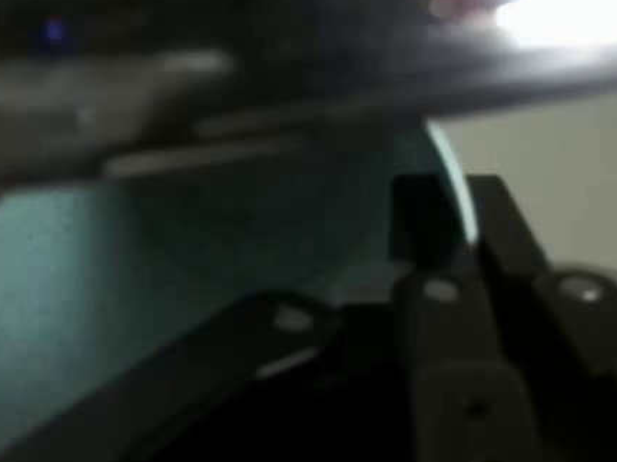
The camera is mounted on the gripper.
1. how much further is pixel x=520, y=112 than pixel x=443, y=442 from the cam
12.2 inches.
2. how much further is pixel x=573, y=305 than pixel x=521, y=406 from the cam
1.0 inches.
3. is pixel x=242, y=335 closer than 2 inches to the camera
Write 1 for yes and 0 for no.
0
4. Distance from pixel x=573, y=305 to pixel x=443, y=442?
1.5 inches.
